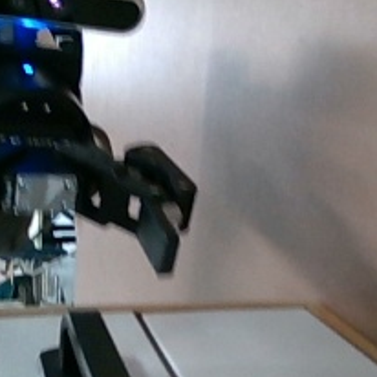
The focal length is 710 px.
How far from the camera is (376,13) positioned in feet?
1.203

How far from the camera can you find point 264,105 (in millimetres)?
507

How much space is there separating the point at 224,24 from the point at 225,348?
13.68 inches

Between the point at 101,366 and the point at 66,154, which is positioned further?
the point at 66,154

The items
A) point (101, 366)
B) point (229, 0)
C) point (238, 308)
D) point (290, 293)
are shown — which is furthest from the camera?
point (229, 0)

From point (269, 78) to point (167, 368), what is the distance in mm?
267

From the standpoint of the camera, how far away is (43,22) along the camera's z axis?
15.26 inches

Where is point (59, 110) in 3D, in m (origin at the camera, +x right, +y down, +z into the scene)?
(-0.069, -0.041, 0.384)

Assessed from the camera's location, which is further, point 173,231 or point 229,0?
point 229,0

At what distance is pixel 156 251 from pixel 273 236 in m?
0.125

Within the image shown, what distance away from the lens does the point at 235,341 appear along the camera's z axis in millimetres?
322

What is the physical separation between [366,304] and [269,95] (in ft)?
0.604

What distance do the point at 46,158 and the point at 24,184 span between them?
0.018 m

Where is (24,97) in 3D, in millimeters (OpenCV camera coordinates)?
(-86, -47, 376)

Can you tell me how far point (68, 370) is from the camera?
10.43 inches

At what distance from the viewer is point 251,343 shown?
321mm

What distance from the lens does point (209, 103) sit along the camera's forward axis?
62.0 centimetres

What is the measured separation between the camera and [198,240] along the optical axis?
25.56 inches

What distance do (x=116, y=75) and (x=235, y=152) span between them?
511 mm

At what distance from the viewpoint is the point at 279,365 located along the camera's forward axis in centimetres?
30.1

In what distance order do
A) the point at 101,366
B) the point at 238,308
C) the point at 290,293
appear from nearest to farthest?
the point at 101,366 < the point at 238,308 < the point at 290,293

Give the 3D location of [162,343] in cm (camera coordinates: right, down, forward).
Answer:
(-1.2, 6.8, 31.0)

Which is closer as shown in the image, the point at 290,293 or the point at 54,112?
the point at 54,112
